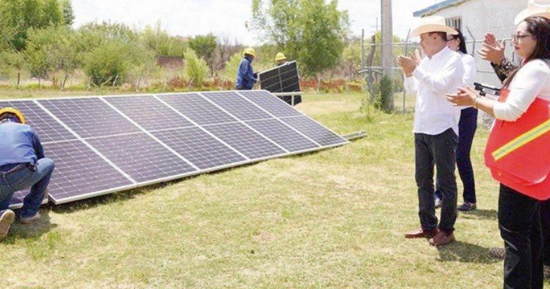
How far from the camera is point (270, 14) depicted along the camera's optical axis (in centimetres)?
4197

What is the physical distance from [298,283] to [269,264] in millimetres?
470

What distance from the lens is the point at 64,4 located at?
228 ft

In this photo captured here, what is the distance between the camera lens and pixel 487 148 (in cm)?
397

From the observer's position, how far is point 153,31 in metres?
60.3

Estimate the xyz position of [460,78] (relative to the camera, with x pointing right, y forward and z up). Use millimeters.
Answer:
(1577, 5037, 564)

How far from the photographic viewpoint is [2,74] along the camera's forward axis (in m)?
41.9

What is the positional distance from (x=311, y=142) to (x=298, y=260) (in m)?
5.33

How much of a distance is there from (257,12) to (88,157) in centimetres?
3652

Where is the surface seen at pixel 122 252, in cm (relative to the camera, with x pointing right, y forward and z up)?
(-137, 522, -97)

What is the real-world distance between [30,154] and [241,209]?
2309 mm

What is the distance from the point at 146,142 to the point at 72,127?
102 centimetres

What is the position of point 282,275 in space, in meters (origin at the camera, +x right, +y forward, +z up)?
(0.06, 4.70, -1.05)

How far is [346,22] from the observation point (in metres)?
43.0

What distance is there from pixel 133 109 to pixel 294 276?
204 inches

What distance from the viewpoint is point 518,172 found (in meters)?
3.67

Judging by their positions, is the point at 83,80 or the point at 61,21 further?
the point at 61,21

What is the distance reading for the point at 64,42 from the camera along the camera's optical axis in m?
42.1

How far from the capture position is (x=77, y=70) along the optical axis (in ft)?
134

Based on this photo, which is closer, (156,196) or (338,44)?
(156,196)

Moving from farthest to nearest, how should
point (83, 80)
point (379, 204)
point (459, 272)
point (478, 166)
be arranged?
1. point (83, 80)
2. point (478, 166)
3. point (379, 204)
4. point (459, 272)

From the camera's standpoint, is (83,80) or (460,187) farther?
(83,80)

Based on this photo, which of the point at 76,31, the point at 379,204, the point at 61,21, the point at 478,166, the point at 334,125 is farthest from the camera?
the point at 61,21
